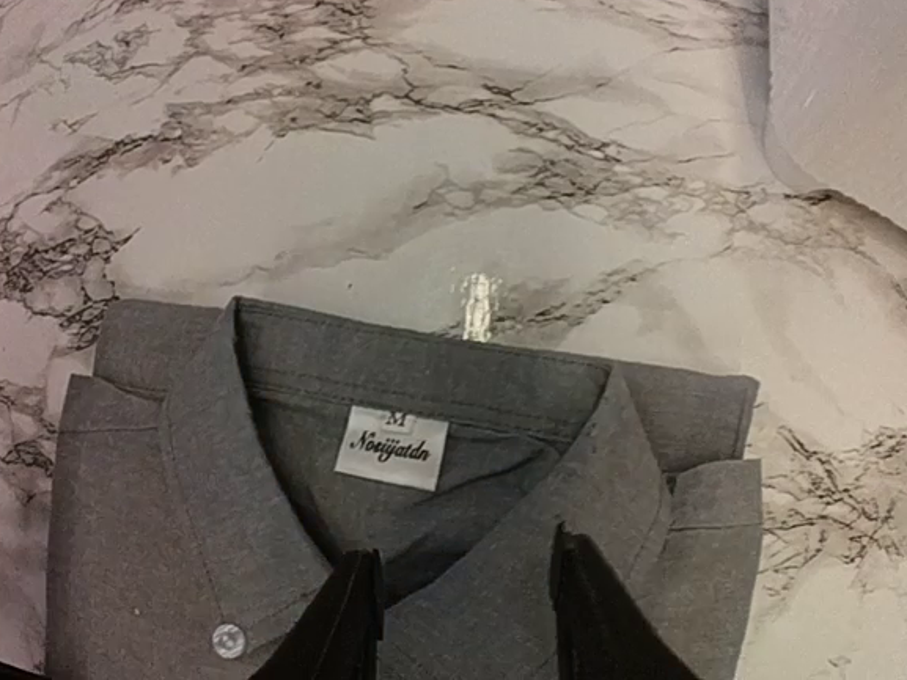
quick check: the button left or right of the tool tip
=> For the button, it's left.
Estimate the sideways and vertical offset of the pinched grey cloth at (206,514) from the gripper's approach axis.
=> Move the gripper 8.3 cm left and 4.6 cm down.
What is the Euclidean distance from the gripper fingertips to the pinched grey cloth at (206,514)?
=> I'd put it at 10.7 cm.
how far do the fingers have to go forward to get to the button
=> Estimated 1.9 cm.
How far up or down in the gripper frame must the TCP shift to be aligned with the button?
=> About 7.6 cm down.
